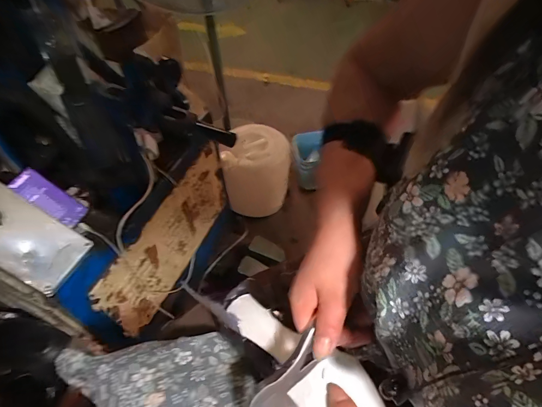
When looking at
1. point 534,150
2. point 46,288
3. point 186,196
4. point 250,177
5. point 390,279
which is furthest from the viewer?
point 250,177

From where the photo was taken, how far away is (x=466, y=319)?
0.582ft

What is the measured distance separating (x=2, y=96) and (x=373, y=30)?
2.876ft

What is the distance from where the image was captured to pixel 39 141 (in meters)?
0.942

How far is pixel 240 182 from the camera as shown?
134.9cm

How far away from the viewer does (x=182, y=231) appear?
1.013 metres

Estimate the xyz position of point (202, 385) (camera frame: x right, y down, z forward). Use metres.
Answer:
(-0.076, 0.202, 0.368)

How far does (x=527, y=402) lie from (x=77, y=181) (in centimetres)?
104.5

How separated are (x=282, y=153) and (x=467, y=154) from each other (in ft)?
4.127

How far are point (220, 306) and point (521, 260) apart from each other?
335 millimetres

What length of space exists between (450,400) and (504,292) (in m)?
0.063

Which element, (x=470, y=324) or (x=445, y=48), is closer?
(x=470, y=324)

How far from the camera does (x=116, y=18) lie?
1.257 metres

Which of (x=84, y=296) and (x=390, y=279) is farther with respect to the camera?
(x=84, y=296)

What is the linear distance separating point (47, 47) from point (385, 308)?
653mm

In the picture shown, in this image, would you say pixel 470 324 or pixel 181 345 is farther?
pixel 181 345

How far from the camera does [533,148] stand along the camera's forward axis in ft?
0.508

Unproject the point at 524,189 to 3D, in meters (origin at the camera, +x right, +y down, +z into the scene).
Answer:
(0.119, -0.007, 0.156)

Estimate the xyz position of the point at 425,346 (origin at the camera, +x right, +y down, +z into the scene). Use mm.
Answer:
(98, 91, 210)

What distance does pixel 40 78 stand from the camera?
0.719 metres

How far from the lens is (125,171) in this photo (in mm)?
896

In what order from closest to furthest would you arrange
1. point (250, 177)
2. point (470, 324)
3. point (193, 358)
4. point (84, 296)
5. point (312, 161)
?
1. point (470, 324)
2. point (193, 358)
3. point (84, 296)
4. point (250, 177)
5. point (312, 161)

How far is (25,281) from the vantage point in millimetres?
624
